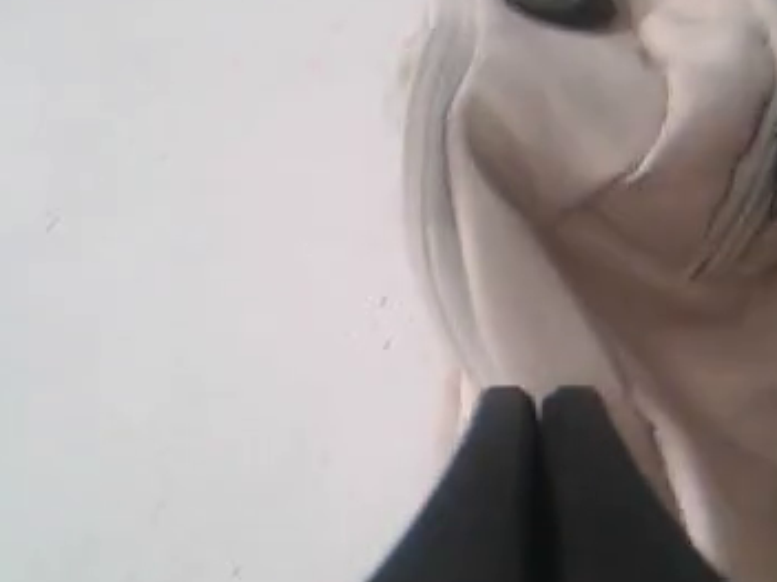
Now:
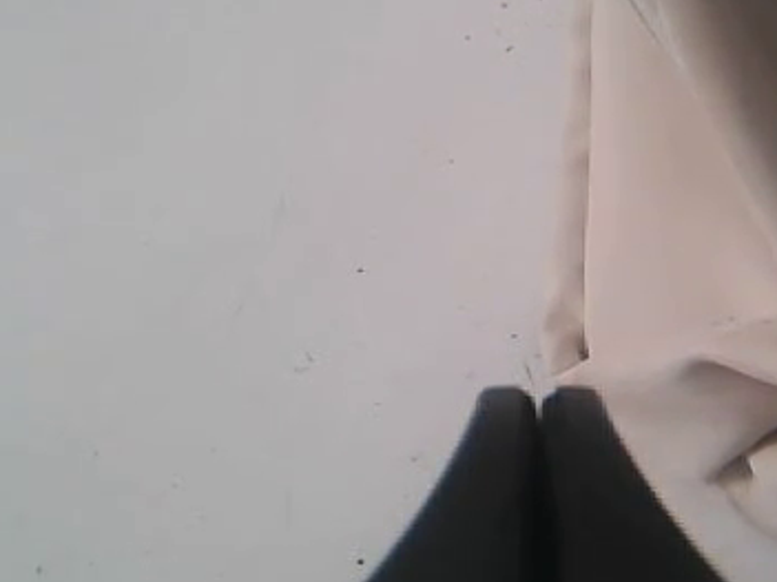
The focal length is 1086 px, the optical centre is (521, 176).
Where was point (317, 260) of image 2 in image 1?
[195, 568]
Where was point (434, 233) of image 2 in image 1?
[309, 543]
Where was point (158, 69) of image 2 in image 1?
[47, 351]
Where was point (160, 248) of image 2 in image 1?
[40, 551]
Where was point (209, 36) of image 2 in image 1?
[100, 318]
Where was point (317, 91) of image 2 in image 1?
[204, 384]
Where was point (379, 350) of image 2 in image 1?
out of view
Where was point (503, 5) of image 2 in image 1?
[383, 303]
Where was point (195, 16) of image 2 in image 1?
[88, 295]
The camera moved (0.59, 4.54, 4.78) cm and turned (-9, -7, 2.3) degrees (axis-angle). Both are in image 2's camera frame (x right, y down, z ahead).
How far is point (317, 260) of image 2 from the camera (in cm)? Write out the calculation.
Match in image 1: (195, 568)
Lens distortion: small
Without the rotation = (195, 568) rotated by (9, 7, -2.3) degrees = (357, 385)
Disparity in y = 385 - 260 = 125 px
Pixels from centre = 385 - 176 = 209 px
Depth = (focal length · move down - pixels from centre · move ahead) / disparity = (1086 · 4.54 - 209 · 4.78) / 125 = (4930.44 - 999.02) / 125 = 3931.42 / 125 = 31.5 cm
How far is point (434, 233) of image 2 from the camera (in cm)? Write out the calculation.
Match in image 1: (309, 543)
Lens distortion: small
Without the rotation = (309, 543) rotated by (9, 7, -2.3) degrees = (461, 362)
Disparity in y = 362 - 233 = 129 px
Pixels from centre = 362 - 176 = 186 px
Depth = (focal length · move down - pixels from centre · move ahead) / disparity = (1086 · 4.54 - 186 · 4.78) / 129 = (4930.44 - 889.08) / 129 = 4041.36 / 129 = 31.3 cm
